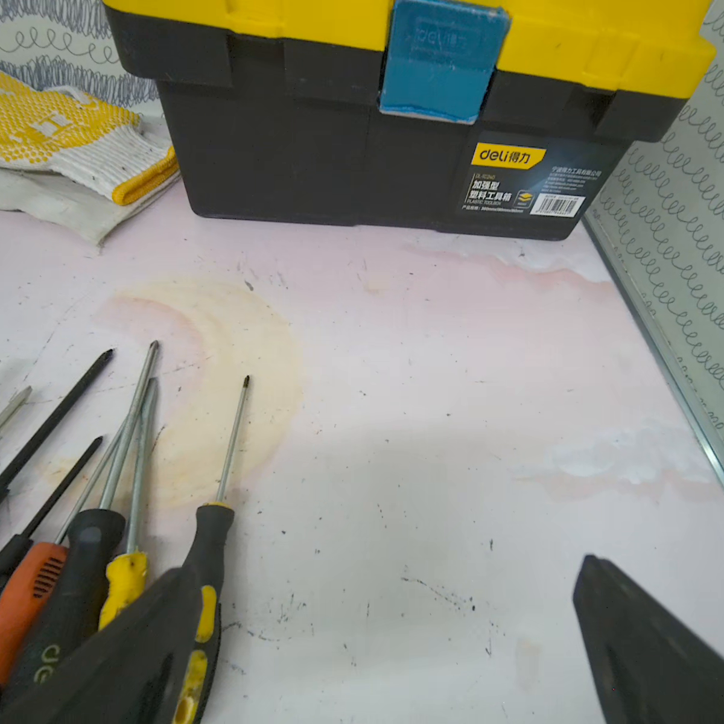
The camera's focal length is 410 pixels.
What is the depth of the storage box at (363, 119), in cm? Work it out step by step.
Actual span ≈ 33.3 cm
Edges: (166, 119), (672, 119)
Span in the image = 672 − 166 = 506 px
Depth = focal length × actual span ÷ span in the image = 410 × 33.3 ÷ 506 = 27.0 cm
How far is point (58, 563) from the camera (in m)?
0.172
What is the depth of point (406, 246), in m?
0.343
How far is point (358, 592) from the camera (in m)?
0.195
